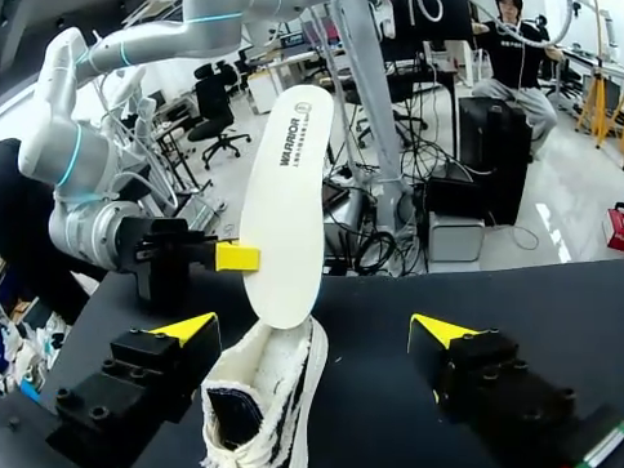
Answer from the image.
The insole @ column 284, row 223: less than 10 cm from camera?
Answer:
No
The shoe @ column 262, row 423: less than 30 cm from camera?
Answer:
Yes
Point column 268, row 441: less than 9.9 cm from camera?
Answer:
No
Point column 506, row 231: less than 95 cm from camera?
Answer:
No
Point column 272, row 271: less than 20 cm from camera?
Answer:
No
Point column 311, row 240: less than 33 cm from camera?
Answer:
Yes
